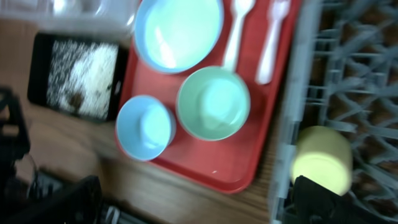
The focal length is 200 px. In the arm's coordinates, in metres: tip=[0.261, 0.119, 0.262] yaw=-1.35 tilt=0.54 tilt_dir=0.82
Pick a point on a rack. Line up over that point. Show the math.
Rack: at (348, 74)
Spot straight below the gripper: (247, 133)
Error right in the image ≈ 0.143 m
Error up in the image ≈ 0.093 m
Image right, in the arm's axes = (cos(yaw), sin(yaw)) = (cos(-1.35), sin(-1.35)) = (0.219, -0.976)
Image up, in the arm's axes = (-sin(yaw), cos(yaw)) = (0.976, 0.219)
Move = error right × image right + error up × image up = 0.143 × (0.219, -0.976) + 0.093 × (0.976, 0.219) = (0.122, -0.119) m
Goal = tip + move = (0.261, 0.119) + (0.122, -0.119) = (0.383, 0.000) m
Distance to move = √(0.122² + (-0.119)²) = 0.170 m
Lined up to begin with (within 0.02 m)? 0.170 ≥ 0.02, so no
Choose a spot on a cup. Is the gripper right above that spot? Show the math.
Cup: at (320, 158)
Spot straight below the gripper: (247, 133)
Error right in the image ≈ 0.086 m
Error up in the image ≈ -0.013 m
Image right, in the arm's axes = (cos(yaw), sin(yaw)) = (cos(-1.35), sin(-1.35)) = (0.219, -0.976)
Image up, in the arm's axes = (-sin(yaw), cos(yaw)) = (0.976, 0.219)
Move = error right × image right + error up × image up = 0.086 × (0.219, -0.976) + (-0.013) × (0.976, 0.219) = (0.006, -0.087) m
Goal = tip + move = (0.261, 0.119) + (0.006, -0.087) = (0.267, 0.032) m
Distance to move = √(0.006² + (-0.087)²) = 0.087 m
Lined up (within 0.02 m)? 0.087 ≥ 0.02, so no
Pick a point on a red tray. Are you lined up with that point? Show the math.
Red tray: at (211, 168)
Spot straight below the gripper: (247, 133)
Error right in the image ≈ -0.064 m
Error up in the image ≈ -0.067 m
Image right, in the arm's axes = (cos(yaw), sin(yaw)) = (cos(-1.35), sin(-1.35)) = (0.219, -0.976)
Image up, in the arm's axes = (-sin(yaw), cos(yaw)) = (0.976, 0.219)
Move = error right × image right + error up × image up = -0.064 × (0.219, -0.976) + (-0.067) × (0.976, 0.219) = (-0.079, 0.048) m
Goal = tip + move = (0.261, 0.119) + (-0.079, 0.048) = (0.182, 0.167) m
Distance to move = √((-0.079)² + 0.048²) = 0.092 m
Lined up (within 0.02 m)? 0.092 ≥ 0.02, so no
